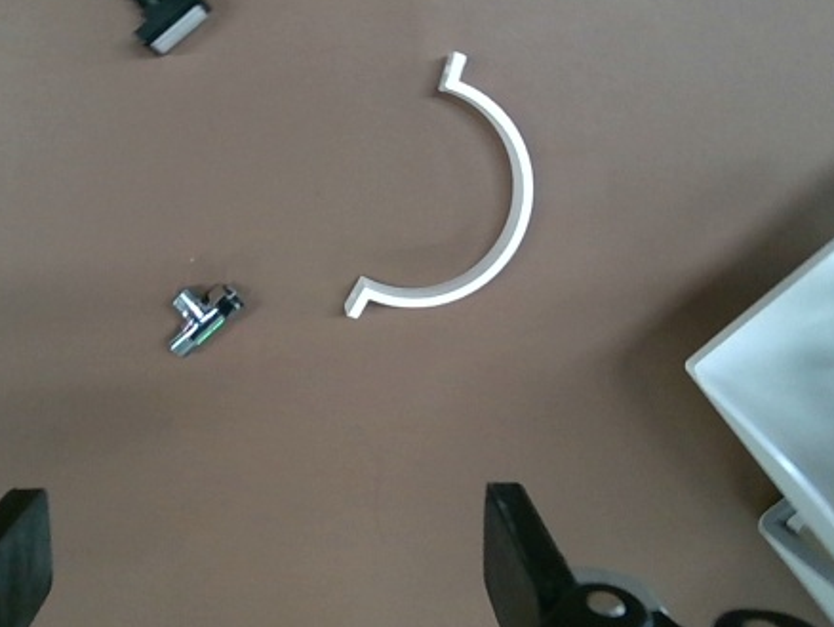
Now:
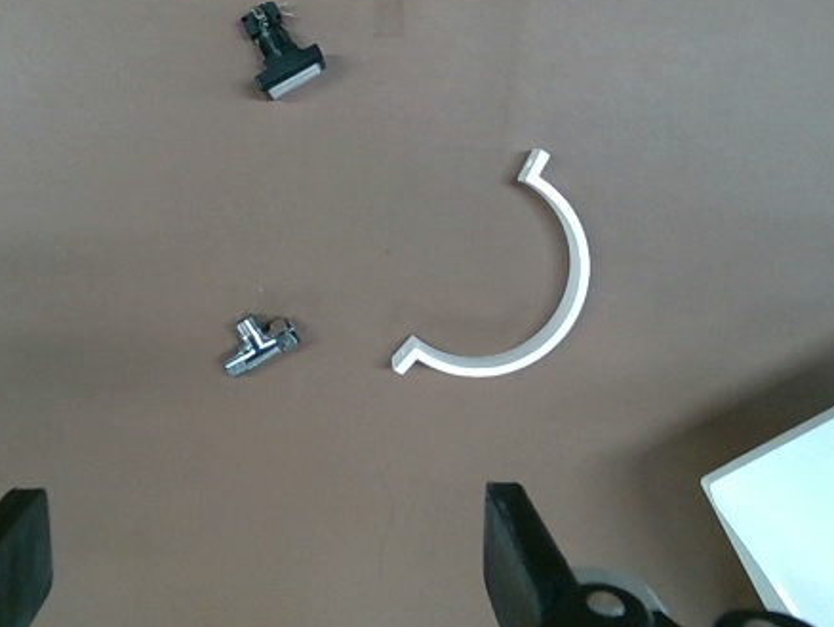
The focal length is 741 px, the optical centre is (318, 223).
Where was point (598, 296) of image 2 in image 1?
[547, 196]
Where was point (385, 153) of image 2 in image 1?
[293, 89]
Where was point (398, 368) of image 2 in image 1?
[352, 313]
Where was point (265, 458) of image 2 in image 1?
[234, 434]
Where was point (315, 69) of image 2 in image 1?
[198, 12]
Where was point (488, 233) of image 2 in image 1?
[419, 152]
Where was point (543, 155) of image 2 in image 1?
[460, 58]
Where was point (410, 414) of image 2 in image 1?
[376, 358]
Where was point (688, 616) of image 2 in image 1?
[700, 505]
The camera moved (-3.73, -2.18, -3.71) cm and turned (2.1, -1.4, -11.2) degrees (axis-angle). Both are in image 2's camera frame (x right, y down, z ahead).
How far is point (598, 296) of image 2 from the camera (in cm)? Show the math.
Same point in image 1: (547, 196)
Lens distortion: small
Corrected for the turn = (547, 196) rotated by (-2.1, 1.4, 11.2) degrees = (565, 270)
Disparity in x = 565 − 598 = -33 px
Pixels from centre = 565 − 318 = 247 px
Depth = (focal length × move right − pixels from centre × move ahead) ÷ disparity = (741 × (-3.73) − 247 × (-3.71)) ÷ (-33) = (-2763.93 − (-916.37)) ÷ (-33) = -1847.56 ÷ (-33) = 56.0 cm
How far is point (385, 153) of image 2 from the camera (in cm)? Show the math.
Same point in image 1: (293, 89)
Lens distortion: small
Corrected for the turn = (293, 89) rotated by (-2.1, 1.4, 11.2) degrees = (335, 116)
Disparity in x = 335 − 385 = -50 px
Pixels from centre = 335 − 318 = 17 px
Depth = (focal length × move right − pixels from centre × move ahead) ÷ disparity = (741 × (-3.73) − 17 × (-3.71)) ÷ (-50) = (-2763.93 − (-63.07)) ÷ (-50) = -2700.86 ÷ (-50) = 54.0 cm
